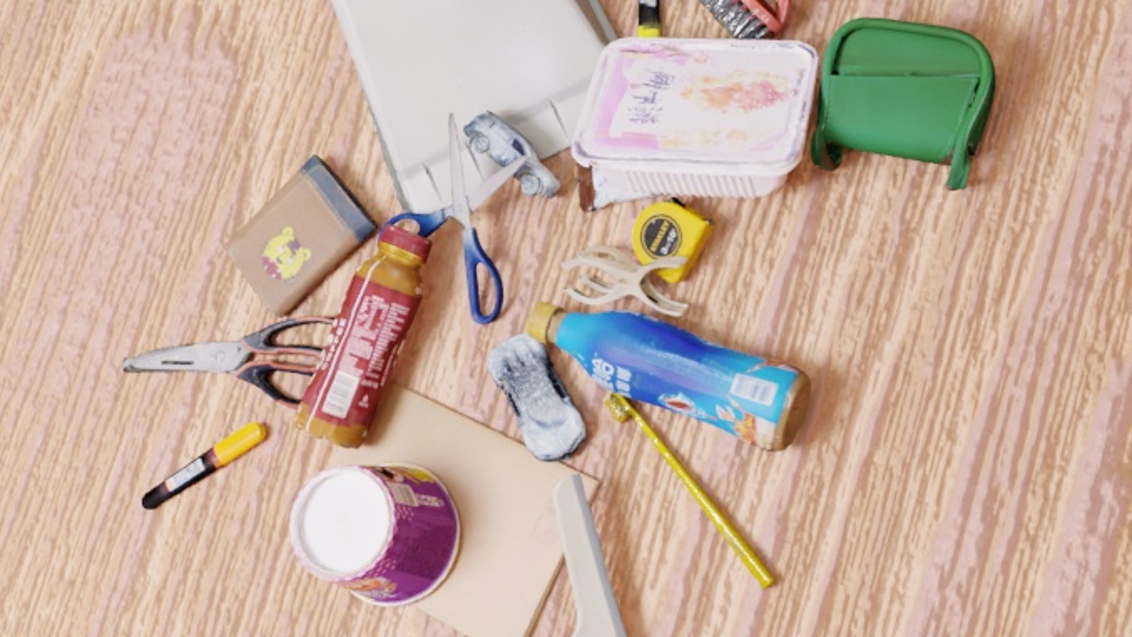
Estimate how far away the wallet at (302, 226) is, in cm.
127.4
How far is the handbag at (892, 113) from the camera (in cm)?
114.9
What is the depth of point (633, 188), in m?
1.19
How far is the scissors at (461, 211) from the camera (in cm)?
121.6
